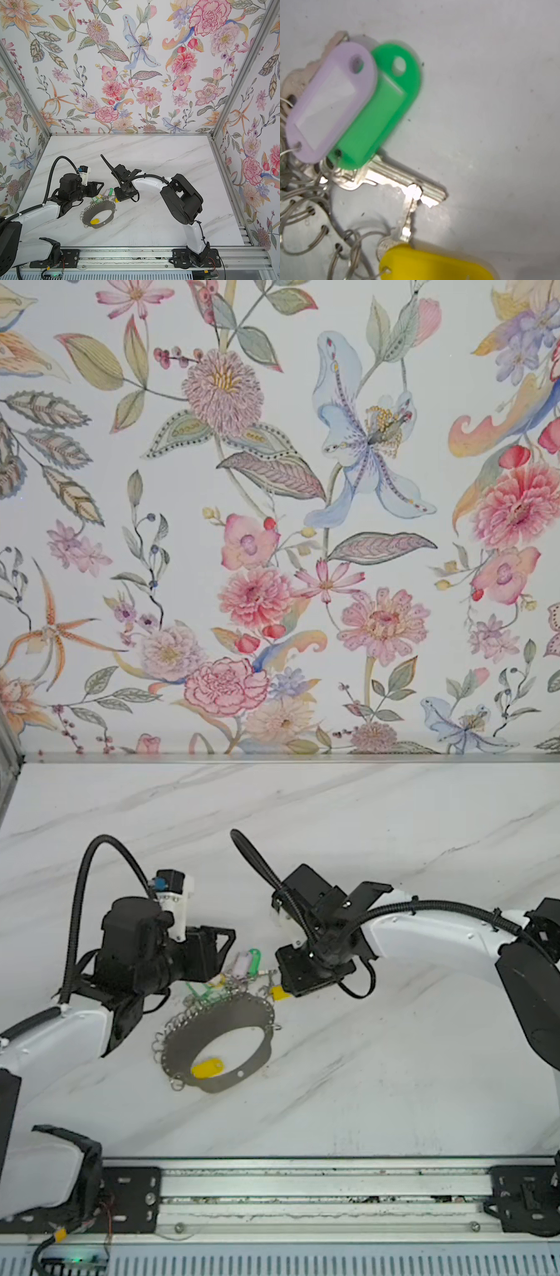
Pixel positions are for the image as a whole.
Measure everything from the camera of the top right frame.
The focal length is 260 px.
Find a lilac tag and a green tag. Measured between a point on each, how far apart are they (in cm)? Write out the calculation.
Lilac tag: at (330, 101), depth ≈ 9.6 cm
Green tag: at (381, 112), depth ≈ 9.4 cm
Offset in the image plane ≈ 2.0 cm
Depth offset = 9.6 - 9.4 = 0.2 cm
Distance = √(offset in the image plane² + depth offset²) = √(2.0² + 0.2²) = 2.0 cm
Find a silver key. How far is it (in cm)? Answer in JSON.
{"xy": [402, 181], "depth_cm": 10.2}
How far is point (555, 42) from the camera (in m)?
0.079
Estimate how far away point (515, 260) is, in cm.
9.7
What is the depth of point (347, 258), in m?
0.117
